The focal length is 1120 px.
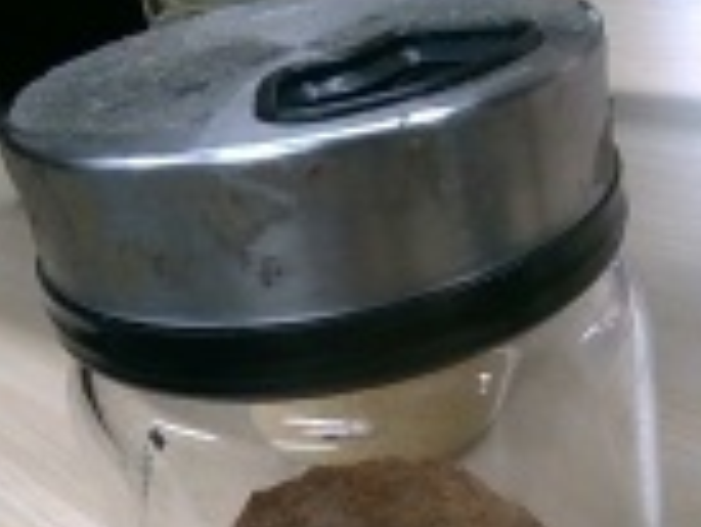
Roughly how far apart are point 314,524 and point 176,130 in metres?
0.035

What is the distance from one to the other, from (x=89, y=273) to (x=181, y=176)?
1.4cm

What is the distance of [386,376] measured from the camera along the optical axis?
0.087m

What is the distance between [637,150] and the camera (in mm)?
358

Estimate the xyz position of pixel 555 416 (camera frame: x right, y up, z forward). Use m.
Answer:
(0.018, -0.014, 0.097)

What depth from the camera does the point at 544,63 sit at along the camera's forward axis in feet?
0.292

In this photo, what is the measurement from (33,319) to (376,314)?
26.0 centimetres

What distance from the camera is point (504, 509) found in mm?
97

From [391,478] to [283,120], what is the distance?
31mm

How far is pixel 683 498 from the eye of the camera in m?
0.201

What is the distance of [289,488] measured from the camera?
0.094 meters

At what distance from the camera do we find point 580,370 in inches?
3.86

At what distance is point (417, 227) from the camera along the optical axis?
0.277 ft

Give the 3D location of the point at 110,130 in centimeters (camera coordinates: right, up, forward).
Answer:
(-1.9, 1.0, 9.2)

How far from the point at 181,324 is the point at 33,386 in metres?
0.216

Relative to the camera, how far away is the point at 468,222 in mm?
86

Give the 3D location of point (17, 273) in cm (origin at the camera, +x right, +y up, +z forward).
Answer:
(-10.5, -0.4, 36.2)
